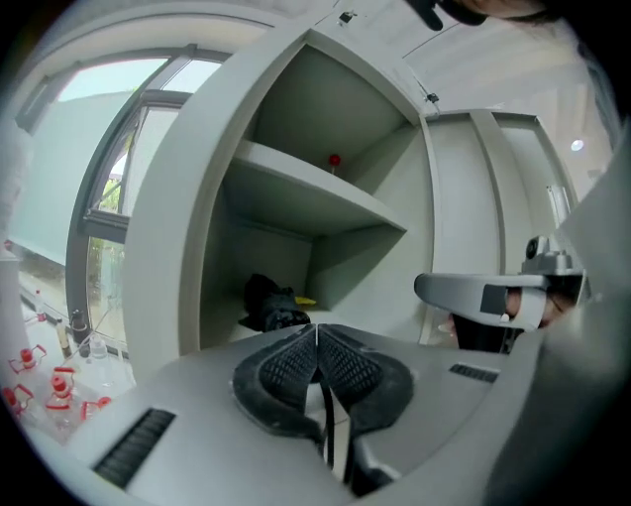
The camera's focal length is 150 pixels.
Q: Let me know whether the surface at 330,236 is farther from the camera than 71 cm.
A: no
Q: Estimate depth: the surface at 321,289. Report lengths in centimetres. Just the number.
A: 43.0
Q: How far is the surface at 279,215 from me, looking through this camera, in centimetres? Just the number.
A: 31.0
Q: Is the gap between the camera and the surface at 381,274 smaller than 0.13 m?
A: no
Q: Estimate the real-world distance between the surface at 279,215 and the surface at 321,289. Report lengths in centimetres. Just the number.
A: 24.1
